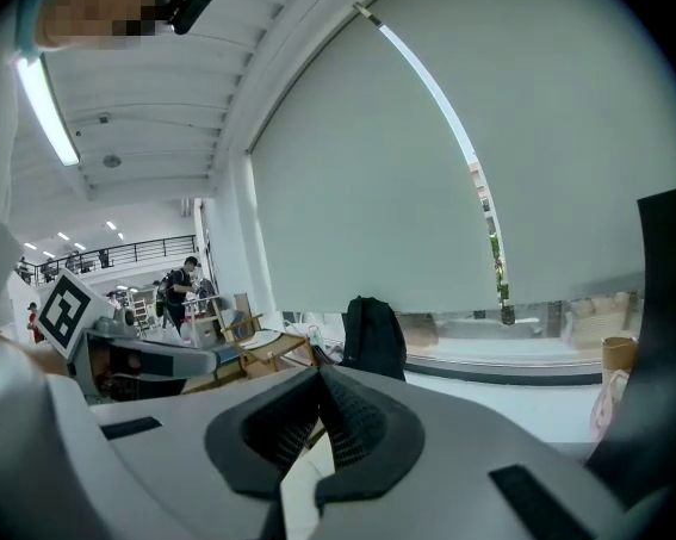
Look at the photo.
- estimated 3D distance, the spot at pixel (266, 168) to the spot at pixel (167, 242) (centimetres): 777.4
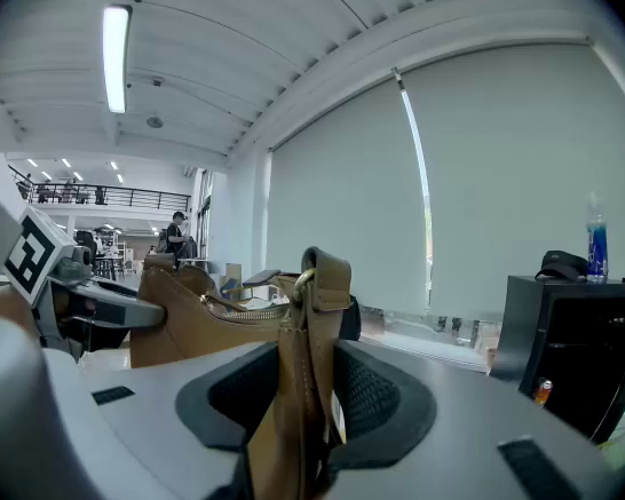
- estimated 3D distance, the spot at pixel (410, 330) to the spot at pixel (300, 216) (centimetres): 151.3
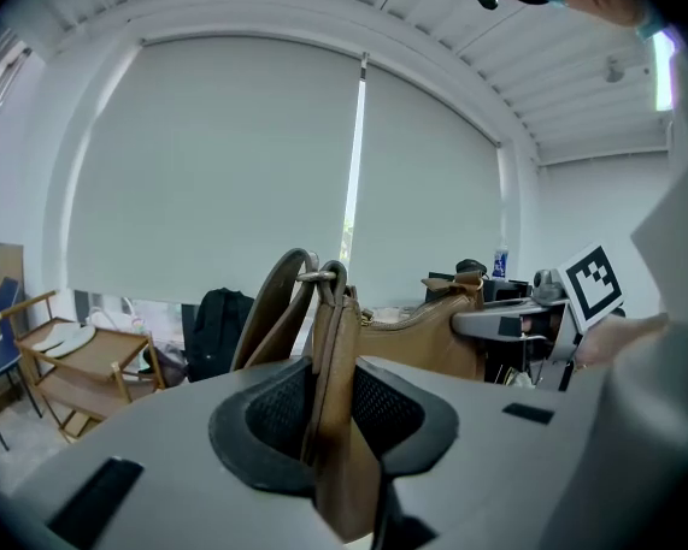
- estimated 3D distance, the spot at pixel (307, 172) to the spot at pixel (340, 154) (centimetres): 23.3
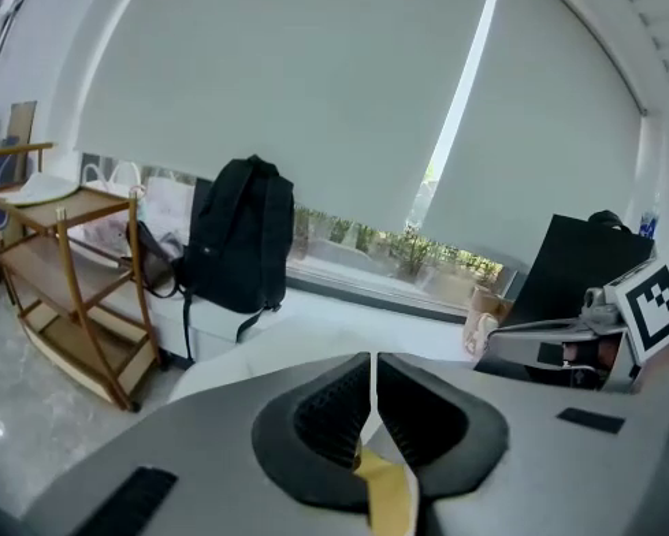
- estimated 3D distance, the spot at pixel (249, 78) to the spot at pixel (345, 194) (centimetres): 56.1
